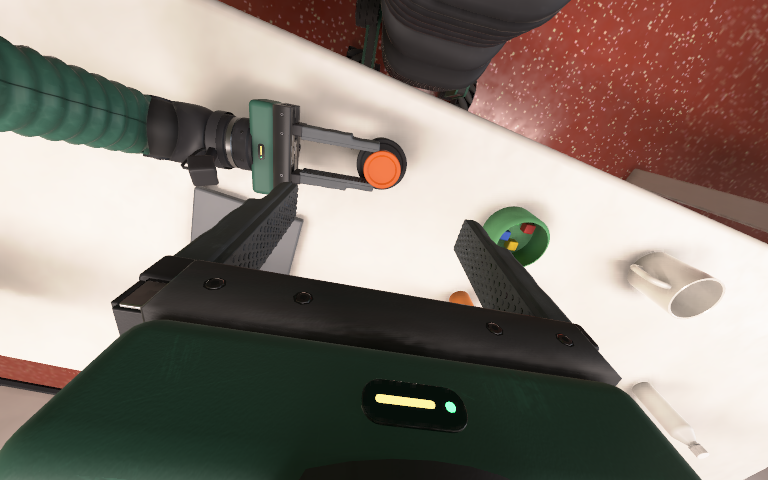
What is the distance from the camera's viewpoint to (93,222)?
490mm

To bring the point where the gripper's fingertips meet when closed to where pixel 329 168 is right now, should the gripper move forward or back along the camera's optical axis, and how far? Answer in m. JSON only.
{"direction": "forward", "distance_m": 0.271}

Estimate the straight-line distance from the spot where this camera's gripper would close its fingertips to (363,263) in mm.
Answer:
363

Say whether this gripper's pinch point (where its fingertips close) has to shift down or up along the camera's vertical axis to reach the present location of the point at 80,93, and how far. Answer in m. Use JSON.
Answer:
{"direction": "up", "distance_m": 0.111}

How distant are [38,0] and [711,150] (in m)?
2.063

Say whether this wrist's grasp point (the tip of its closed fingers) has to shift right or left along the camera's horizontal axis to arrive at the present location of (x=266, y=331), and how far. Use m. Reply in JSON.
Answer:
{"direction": "left", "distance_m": 0.023}

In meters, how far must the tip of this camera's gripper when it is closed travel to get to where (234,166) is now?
0.259

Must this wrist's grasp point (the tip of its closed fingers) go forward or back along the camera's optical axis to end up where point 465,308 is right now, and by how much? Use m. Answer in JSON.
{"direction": "back", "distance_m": 0.107}

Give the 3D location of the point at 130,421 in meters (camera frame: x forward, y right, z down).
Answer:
(0.038, -0.035, 0.025)

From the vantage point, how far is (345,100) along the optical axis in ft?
1.347

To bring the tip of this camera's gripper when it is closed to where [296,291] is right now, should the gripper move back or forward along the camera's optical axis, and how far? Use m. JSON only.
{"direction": "back", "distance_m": 0.116}

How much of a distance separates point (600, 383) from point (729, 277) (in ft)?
2.776

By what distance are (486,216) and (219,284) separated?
49.4 cm

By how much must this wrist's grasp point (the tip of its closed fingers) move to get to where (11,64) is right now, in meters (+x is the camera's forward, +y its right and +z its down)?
(0.013, -0.266, -0.112)

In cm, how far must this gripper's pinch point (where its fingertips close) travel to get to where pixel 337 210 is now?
31.7

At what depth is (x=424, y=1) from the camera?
1.252 feet

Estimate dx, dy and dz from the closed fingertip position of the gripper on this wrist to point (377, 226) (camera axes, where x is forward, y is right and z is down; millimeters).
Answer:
(320, -10, -10)

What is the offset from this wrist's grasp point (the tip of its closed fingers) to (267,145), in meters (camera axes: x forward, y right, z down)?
(0.145, -0.138, -0.099)

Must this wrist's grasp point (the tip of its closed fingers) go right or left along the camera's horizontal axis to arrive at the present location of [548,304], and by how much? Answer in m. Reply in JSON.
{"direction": "right", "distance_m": 0.068}

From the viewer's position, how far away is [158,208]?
481 mm
